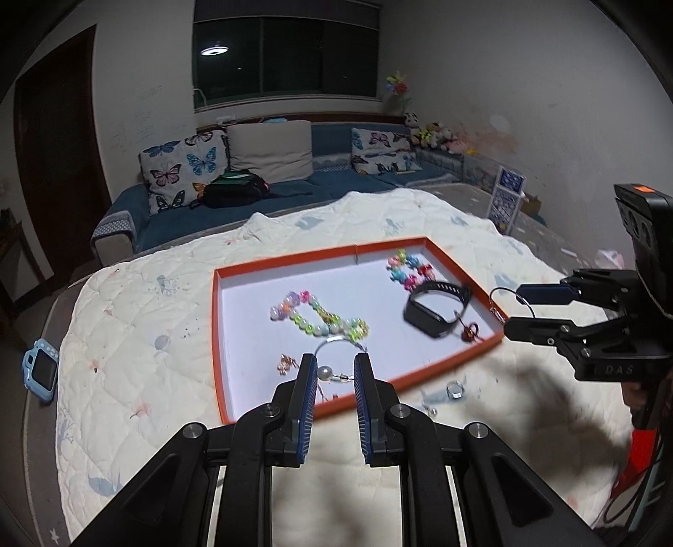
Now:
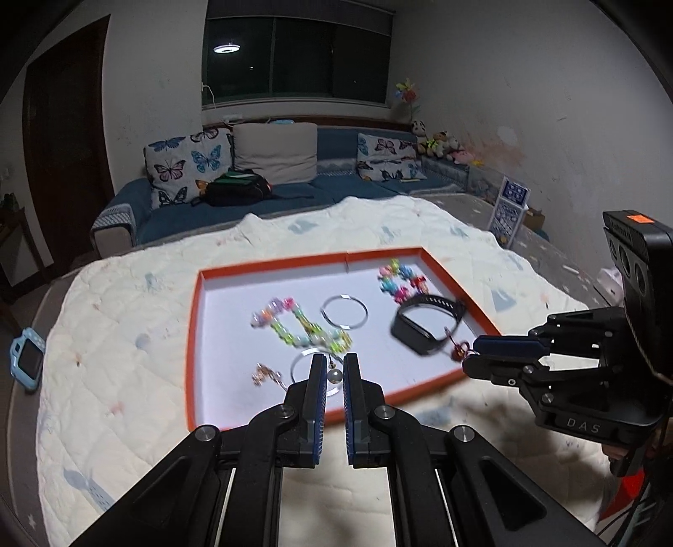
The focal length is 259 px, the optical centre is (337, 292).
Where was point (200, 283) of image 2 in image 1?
[216, 282]
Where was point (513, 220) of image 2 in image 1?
[511, 207]
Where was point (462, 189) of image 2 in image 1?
[457, 178]
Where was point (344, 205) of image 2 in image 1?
[347, 200]
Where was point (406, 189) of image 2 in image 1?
[402, 182]
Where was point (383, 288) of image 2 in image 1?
[393, 277]
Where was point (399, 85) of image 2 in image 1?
[389, 78]
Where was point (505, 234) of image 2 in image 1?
[504, 221]
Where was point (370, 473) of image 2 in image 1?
hidden
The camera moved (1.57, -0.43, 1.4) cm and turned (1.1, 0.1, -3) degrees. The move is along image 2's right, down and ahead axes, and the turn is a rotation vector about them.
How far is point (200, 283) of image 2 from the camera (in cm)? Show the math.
In image 1: (216, 282)
Lens distortion: too large to triangulate
Depth by eye: about 26.0 cm
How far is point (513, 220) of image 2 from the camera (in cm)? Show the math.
In image 1: (511, 207)
Lens distortion: too large to triangulate
Depth by eye: about 41.0 cm
